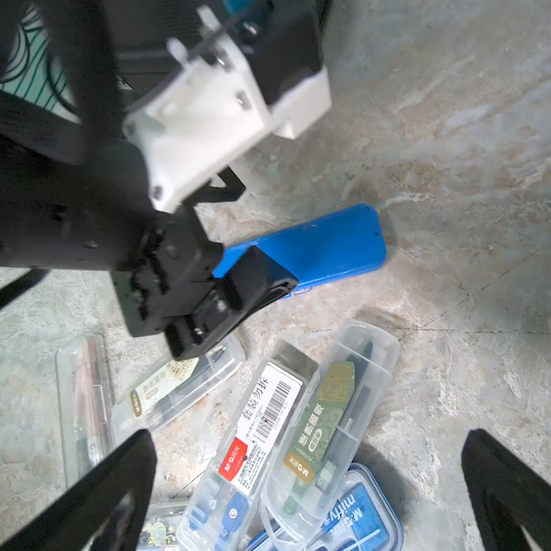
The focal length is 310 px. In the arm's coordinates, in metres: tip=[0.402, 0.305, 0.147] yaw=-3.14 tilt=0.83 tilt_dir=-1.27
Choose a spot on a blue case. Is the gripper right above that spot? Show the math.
Blue case: pixel (328, 249)
Where the gripper would land: (357, 413)
Gap right in the picture: about -0.020 m
Gap up in the picture: about 0.111 m
Picture right, in the arm's axes = (cos(yaw), sin(yaw)) = (cos(-3.14), sin(-3.14)) = (-1.000, -0.002)
Picture up, in the arm's axes = (-sin(yaw), cos(yaw)) = (0.002, -1.000)
Move = gap right * picture right + gap up * picture up = -0.020 * (-1.000, -0.002) + 0.111 * (0.002, -1.000) = (0.020, -0.111) m
Goal = tip + move = (0.402, 0.305) + (0.020, -0.111) = (0.422, 0.194) m
Distance to move = sqrt(0.020^2 + (-0.111)^2) = 0.113 m
Lined up (within 0.02 m)? 0.113 >= 0.02, so no
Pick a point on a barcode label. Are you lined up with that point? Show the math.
Barcode label: pixel (275, 391)
Where the gripper would land: (357, 413)
Gap right in the picture: about -0.060 m
Gap up in the picture: about 0.012 m
Picture right, in the arm's axes = (cos(yaw), sin(yaw)) = (cos(-3.14), sin(-3.14)) = (-1.000, -0.002)
Picture up, in the arm's axes = (-sin(yaw), cos(yaw)) = (0.002, -1.000)
Move = gap right * picture right + gap up * picture up = -0.060 * (-1.000, -0.002) + 0.012 * (0.002, -1.000) = (0.060, -0.012) m
Goal = tip + move = (0.402, 0.305) + (0.060, -0.012) = (0.462, 0.293) m
Distance to move = sqrt(0.060^2 + (-0.012)^2) = 0.061 m
Lined up (within 0.02 m)? 0.061 >= 0.02, so no
